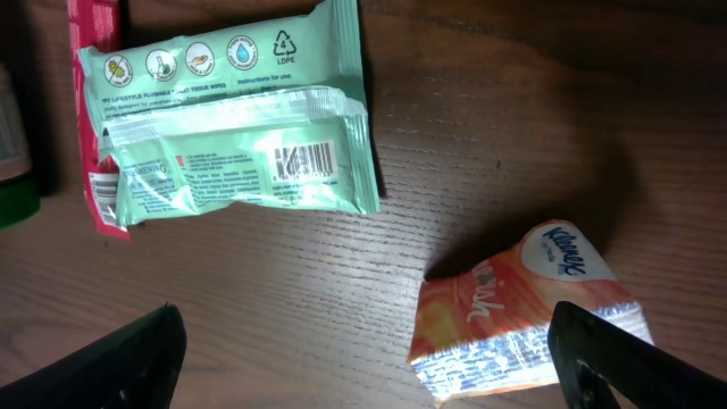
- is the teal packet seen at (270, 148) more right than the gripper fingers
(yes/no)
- no
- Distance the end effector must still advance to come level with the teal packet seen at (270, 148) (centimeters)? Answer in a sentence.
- Depth-wise, along the approach, the teal packet seen at (270, 148) lies in front of the fingers by 7.6 cm.
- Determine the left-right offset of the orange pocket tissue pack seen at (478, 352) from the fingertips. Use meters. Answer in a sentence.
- The arm's lateral step to align the jaws with the orange pocket tissue pack seen at (478, 352) is 0.038 m to the right.
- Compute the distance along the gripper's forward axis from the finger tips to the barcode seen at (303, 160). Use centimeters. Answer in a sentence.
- The forward offset of the barcode seen at (303, 160) from the gripper's fingertips along the tool axis is 7.4 cm.
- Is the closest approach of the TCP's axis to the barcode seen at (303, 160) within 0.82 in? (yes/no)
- no
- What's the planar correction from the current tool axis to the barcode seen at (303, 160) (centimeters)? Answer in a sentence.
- In the gripper's own frame, pointing the fingers straight at the barcode seen at (303, 160) calls for a shift of 2.4 cm to the left and 2.4 cm up.
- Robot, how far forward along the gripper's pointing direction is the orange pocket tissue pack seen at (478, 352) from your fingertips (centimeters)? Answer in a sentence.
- In the gripper's forward direction, the gap from the tips to the orange pocket tissue pack seen at (478, 352) measures 1.6 cm.
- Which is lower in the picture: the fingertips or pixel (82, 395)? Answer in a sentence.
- Pixel (82, 395) is lower in the picture.
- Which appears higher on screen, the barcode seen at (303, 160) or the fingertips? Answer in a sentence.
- In the frame, the barcode seen at (303, 160) appears higher than the fingertips.
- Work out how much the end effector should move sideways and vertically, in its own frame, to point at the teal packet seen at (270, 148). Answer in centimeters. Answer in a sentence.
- The sideways and vertical offset from the gripper's axis to the teal packet seen at (270, 148) is 3.7 cm to the left and 2.8 cm up.
